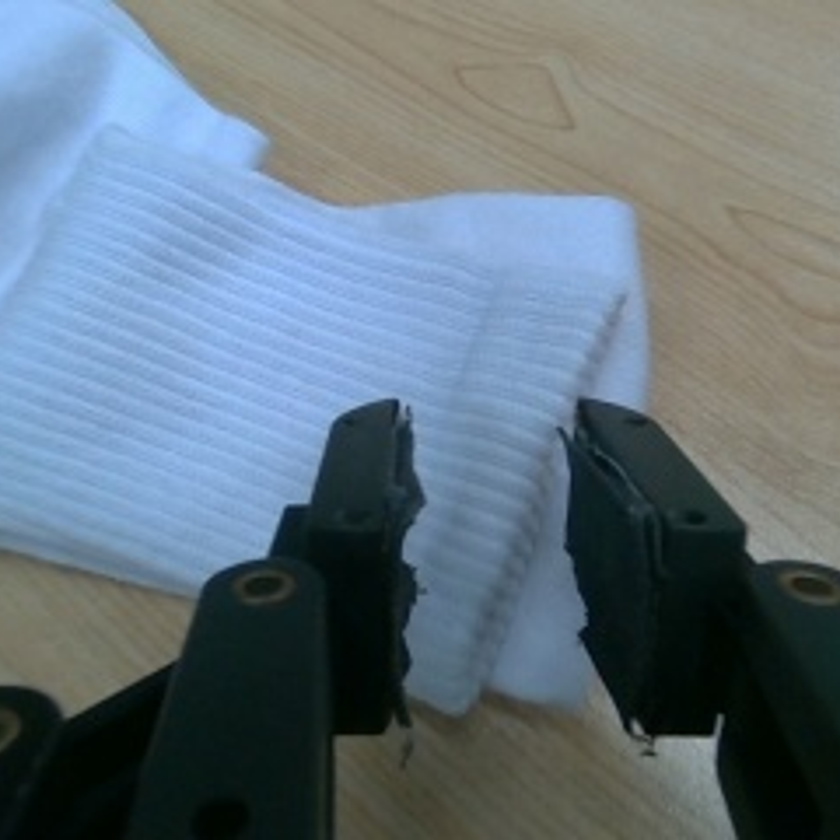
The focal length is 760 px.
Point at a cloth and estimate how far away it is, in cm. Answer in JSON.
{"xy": [138, 309], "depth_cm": 13.7}
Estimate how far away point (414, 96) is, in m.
0.172
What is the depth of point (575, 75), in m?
0.169
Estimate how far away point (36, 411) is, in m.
0.131
